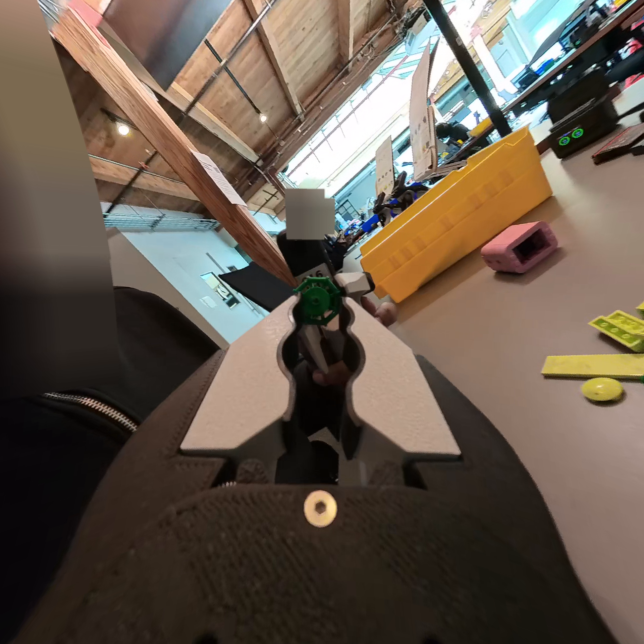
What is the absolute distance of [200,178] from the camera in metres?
1.765

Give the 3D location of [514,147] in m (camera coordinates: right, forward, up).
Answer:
(0.259, 0.363, 0.234)

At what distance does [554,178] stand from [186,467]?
60.8 centimetres

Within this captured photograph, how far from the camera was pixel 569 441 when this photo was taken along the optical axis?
5.40 inches

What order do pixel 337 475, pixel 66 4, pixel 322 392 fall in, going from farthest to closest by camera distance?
pixel 66 4 > pixel 322 392 > pixel 337 475

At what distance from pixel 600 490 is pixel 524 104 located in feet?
10.725

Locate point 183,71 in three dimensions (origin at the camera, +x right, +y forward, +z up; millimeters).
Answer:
(-1539, 2998, 2782)

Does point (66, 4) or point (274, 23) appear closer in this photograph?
point (66, 4)

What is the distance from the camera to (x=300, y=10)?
3489 mm

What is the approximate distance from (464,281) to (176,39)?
8.514 feet

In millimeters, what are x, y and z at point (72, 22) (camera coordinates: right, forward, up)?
(-1435, 1553, 1719)

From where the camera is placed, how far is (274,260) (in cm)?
190.5

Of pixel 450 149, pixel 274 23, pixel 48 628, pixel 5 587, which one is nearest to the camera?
pixel 48 628

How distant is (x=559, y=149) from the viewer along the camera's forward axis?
47.0 cm

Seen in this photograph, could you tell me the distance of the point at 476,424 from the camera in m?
0.070

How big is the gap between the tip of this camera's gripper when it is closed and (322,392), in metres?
0.204

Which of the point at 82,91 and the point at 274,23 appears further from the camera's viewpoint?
the point at 274,23

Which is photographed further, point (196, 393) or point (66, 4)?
point (66, 4)

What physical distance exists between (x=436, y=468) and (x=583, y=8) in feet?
9.826

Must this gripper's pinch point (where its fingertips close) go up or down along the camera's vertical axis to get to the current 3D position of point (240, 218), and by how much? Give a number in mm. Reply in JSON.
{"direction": "up", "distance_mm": 684}

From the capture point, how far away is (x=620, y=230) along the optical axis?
233 mm

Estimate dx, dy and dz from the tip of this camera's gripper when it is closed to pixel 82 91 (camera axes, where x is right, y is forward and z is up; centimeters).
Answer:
(-216.1, 228.4, 206.5)

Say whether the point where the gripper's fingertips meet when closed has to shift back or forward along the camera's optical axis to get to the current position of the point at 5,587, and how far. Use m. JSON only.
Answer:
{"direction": "back", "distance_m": 0.024}

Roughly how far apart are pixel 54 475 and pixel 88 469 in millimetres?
16

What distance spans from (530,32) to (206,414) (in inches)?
288.94

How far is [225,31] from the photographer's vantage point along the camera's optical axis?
118.78 inches

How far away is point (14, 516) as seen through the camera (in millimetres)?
143
